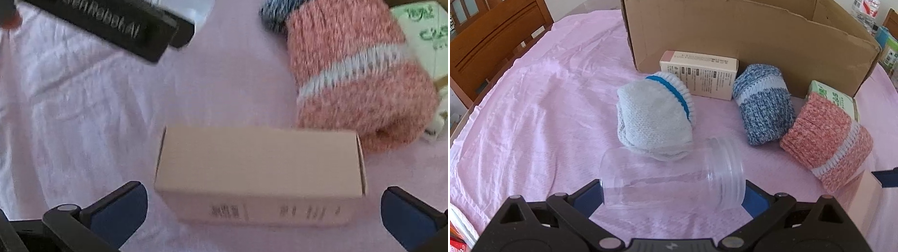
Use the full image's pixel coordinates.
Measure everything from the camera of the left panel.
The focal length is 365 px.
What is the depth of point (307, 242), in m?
0.15
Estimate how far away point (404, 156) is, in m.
0.18
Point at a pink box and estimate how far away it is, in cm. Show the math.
Location: (260, 175)
Endpoints: (155, 171), (365, 180)
Apparent size = √((365 - 155)² + (180 - 171)²) = 210 px
Actual size ≈ 8.0 cm
Distance from the camera = focal length × actual size / apparent size = 365 × 8.0 / 210 = 13.9 cm
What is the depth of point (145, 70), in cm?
21.4
